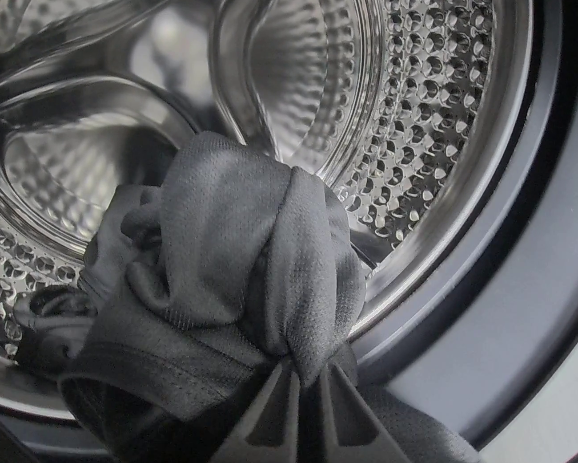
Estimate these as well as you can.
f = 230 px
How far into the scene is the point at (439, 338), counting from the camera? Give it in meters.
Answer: ~0.090 meters
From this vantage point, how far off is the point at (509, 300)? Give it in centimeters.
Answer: ~7.5 centimeters
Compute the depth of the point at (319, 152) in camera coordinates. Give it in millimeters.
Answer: ~314 millimeters
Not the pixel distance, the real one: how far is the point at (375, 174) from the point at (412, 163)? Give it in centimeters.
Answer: ~5.1 centimeters
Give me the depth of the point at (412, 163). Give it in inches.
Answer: ~8.9 inches
